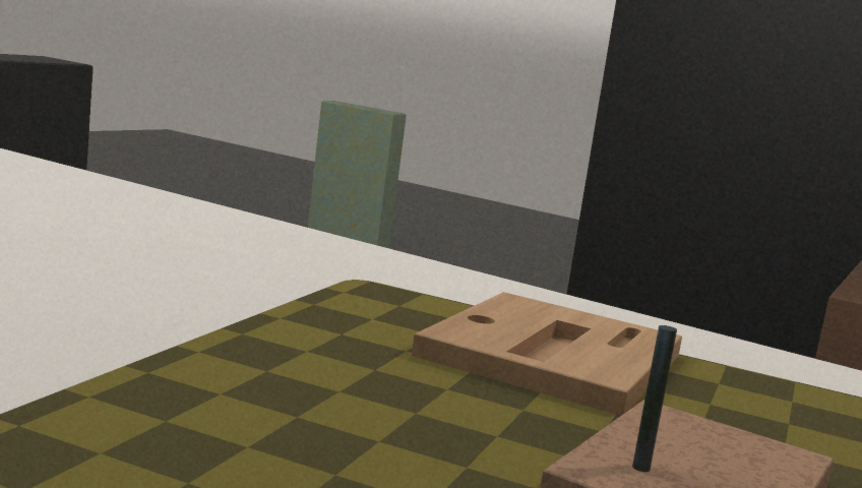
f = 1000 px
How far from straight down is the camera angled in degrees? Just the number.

78

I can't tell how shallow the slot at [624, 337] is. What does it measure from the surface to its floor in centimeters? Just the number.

0.5

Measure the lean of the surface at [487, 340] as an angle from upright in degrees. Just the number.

90

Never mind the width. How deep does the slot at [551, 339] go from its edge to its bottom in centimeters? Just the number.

0.8

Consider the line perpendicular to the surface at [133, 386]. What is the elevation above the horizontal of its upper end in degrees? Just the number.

90

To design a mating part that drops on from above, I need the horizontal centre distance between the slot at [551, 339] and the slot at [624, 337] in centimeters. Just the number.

4.0

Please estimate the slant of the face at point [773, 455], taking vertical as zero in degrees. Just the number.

90

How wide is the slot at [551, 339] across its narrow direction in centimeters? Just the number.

1.6

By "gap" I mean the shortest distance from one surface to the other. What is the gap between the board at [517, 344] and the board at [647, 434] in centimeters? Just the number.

0.8

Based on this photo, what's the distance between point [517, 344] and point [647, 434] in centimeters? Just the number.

11.8

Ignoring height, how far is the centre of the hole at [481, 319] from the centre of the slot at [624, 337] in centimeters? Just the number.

6.4

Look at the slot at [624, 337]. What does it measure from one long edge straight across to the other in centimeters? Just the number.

0.7

